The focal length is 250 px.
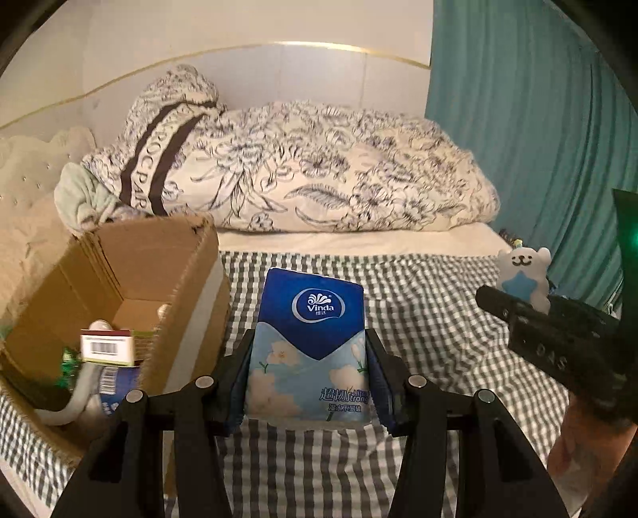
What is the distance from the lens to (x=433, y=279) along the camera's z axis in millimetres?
411

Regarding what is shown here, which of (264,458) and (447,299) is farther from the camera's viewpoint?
(447,299)

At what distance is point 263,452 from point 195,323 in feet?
0.485

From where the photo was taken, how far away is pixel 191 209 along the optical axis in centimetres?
45.4

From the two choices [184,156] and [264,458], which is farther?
[184,156]

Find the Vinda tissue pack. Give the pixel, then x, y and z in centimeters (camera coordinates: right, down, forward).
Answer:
(309,347), at (0.0, 3.0, 9.7)

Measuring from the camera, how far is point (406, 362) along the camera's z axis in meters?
0.298

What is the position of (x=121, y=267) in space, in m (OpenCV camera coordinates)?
(-0.291, -0.009, 0.301)

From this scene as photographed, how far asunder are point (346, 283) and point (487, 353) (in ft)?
1.077

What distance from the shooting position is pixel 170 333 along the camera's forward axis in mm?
153

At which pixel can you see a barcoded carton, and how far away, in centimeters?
(106,350), 14.6 centimeters

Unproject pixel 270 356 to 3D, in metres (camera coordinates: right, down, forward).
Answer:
(-0.015, 0.032, 0.092)

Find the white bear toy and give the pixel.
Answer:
[523, 275]

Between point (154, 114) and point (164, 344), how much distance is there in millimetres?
607

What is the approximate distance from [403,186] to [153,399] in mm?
583

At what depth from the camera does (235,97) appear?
0.928 metres

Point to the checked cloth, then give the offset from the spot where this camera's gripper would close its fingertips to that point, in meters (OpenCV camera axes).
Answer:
(419, 319), offset (0.172, 0.037, 0.223)

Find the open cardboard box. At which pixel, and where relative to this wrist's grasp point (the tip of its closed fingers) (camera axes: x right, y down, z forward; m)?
(132, 275), offset (-0.275, -0.032, 0.181)

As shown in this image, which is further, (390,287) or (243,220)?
(243,220)

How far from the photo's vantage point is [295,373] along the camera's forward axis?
0.292ft

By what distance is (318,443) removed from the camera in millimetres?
211

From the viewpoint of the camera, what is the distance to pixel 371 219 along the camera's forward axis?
0.512 m
